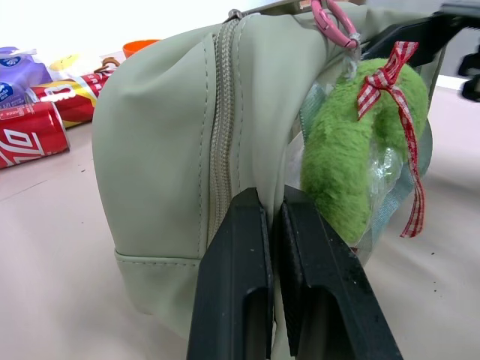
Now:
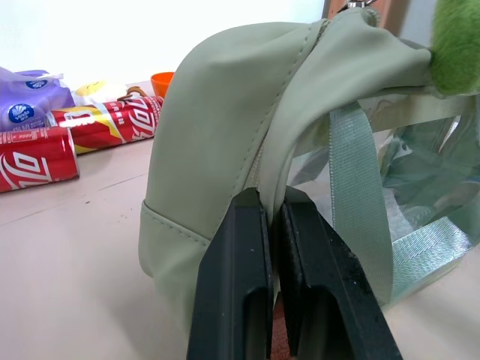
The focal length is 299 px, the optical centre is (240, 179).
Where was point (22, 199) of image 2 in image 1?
[19, 173]
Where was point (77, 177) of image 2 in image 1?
[68, 149]
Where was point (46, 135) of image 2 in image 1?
[32, 110]
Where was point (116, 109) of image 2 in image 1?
[95, 81]
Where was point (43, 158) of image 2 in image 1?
[33, 133]
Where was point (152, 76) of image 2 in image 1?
[124, 46]
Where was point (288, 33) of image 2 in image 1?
moved
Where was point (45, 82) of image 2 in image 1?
[18, 58]
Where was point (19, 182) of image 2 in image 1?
[14, 158]
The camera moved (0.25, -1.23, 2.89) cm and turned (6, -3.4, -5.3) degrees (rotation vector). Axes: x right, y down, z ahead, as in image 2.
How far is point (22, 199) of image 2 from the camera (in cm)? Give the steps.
Same point in image 1: (19, 173)
Lens distortion: too large to triangulate
Depth by eye ≈ 27.8 cm
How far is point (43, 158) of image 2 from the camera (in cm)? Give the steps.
Same point in image 1: (33, 133)
Lens distortion: small
Without the rotation = (33, 133) rotated by (-6, 3.4, 5.3) degrees = (64, 149)
Shift in x = 64 − 43 = 21 px
Pixels from centre = 64 − 240 = -176 px
Depth = (focal length × move right − pixels from centre × move ahead) ÷ shift = (299 × 0.25 − (-176) × 2.89) ÷ 21 = (74.75 − (-508.64)) ÷ 21 = 583.39 ÷ 21 = 27.8 cm
